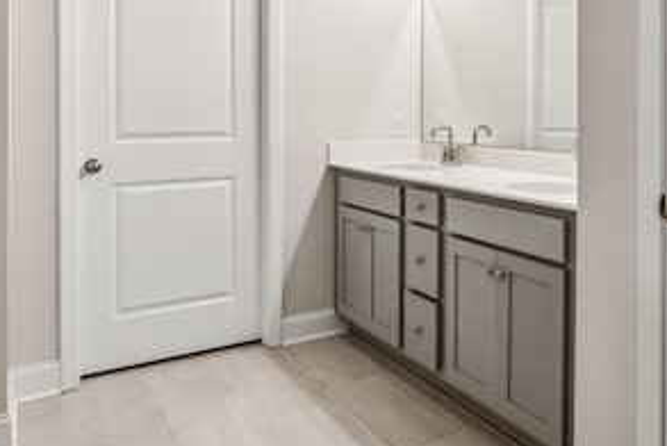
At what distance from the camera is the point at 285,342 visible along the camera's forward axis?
3438 mm

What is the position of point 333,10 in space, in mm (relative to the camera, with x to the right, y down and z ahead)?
(3, -1095, 3319)

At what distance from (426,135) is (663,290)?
2.19 m

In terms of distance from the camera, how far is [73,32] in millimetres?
2876

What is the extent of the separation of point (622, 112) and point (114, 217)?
2300 mm

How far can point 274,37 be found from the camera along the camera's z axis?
3195 millimetres

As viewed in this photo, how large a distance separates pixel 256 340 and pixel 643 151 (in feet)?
7.87

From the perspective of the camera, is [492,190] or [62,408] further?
[62,408]

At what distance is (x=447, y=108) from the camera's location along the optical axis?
3.37 meters

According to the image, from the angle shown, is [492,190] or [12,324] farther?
[12,324]

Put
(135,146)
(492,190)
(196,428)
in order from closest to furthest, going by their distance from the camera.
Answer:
1. (492,190)
2. (196,428)
3. (135,146)

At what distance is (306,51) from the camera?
130 inches

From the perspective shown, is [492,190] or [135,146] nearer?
[492,190]

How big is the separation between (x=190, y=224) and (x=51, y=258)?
1.89 ft

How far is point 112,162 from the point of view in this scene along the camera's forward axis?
10.1ft

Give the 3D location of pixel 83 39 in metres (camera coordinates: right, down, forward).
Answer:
(-1.05, -0.79, 2.94)

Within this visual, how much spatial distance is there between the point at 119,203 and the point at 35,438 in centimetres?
95

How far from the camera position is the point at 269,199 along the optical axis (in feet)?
11.0

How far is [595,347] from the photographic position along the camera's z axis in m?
1.74

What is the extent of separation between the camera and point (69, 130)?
2.91 metres

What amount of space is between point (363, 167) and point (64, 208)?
1.26 m

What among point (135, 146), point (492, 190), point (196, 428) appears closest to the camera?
point (492, 190)

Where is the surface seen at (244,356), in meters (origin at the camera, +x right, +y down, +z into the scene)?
(-0.38, 0.60, 3.33)
